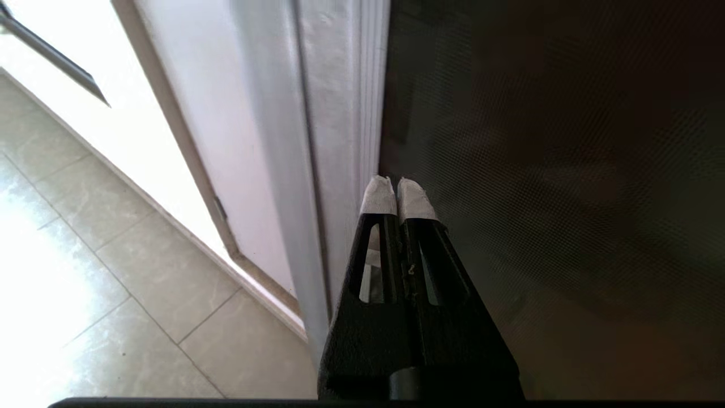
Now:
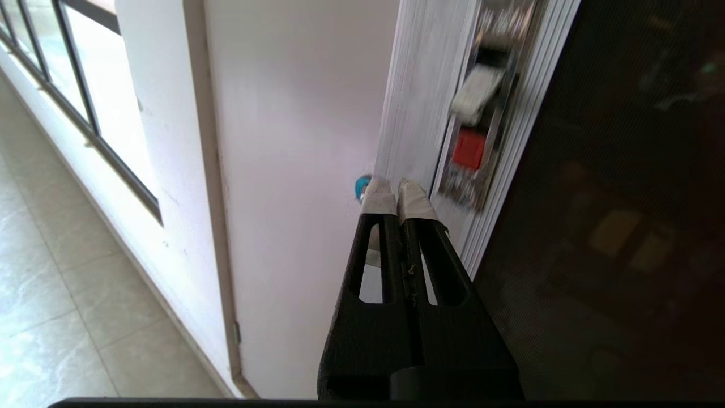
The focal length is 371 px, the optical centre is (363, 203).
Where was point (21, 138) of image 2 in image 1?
out of view
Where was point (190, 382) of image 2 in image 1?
[193, 267]
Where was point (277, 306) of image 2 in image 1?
[247, 164]
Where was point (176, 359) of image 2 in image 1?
[174, 249]
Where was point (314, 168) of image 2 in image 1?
out of view
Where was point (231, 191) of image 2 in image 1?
[153, 24]
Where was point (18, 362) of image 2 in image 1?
[18, 271]
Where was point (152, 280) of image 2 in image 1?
[129, 177]
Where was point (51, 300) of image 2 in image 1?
[31, 212]
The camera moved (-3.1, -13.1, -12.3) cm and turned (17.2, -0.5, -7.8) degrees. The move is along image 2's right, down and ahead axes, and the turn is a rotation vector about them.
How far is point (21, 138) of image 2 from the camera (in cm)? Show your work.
Same point in image 1: out of view, so can't triangulate
Depth ≈ 294.2 cm
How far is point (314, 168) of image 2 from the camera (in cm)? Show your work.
Same point in image 1: out of view, so can't triangulate
Depth ≈ 60.5 cm
